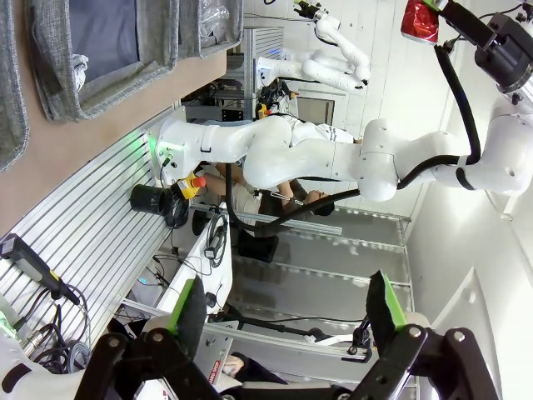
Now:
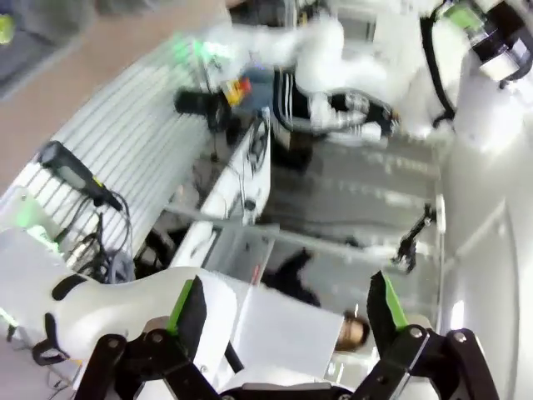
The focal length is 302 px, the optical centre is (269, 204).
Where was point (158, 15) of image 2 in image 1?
[106, 122]
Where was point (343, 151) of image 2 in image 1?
[309, 236]
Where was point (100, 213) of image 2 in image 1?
[58, 305]
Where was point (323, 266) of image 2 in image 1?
[294, 353]
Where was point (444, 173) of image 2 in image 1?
[410, 249]
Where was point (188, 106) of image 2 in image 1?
[144, 204]
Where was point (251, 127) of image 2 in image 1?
[209, 223]
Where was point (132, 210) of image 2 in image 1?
[89, 304]
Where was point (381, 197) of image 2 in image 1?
[348, 277]
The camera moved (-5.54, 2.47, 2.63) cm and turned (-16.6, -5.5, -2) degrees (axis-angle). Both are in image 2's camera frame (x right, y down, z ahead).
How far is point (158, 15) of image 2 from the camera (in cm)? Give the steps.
In image 1: (106, 122)
Lens distortion: too large to triangulate
Estimated depth ≈ 40.5 cm
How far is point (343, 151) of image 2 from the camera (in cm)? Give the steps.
In image 1: (309, 236)
Lens distortion: small
With the camera's turn undone = (309, 236) rotated by (16.6, 5.5, 2) degrees = (340, 149)
Shift in x = 340 − 343 = -3 px, too small to triangulate
Estimated depth ≈ 357.0 cm
